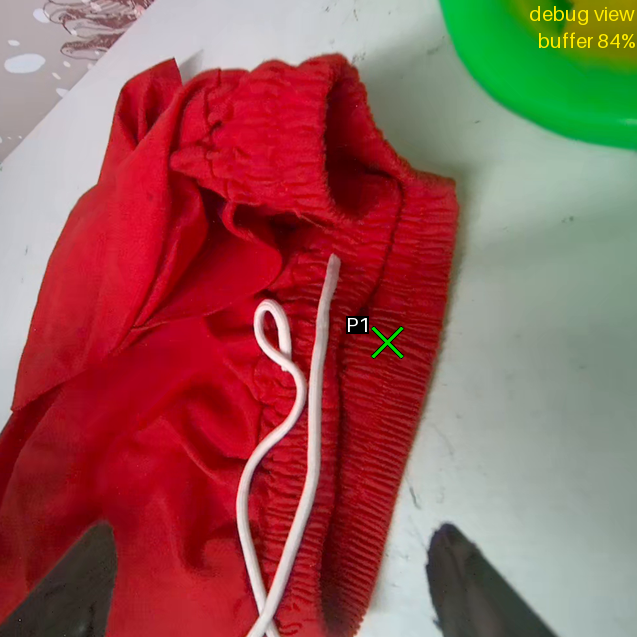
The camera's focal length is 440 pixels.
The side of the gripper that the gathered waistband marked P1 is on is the right.
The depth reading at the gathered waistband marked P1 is 0.200 metres.
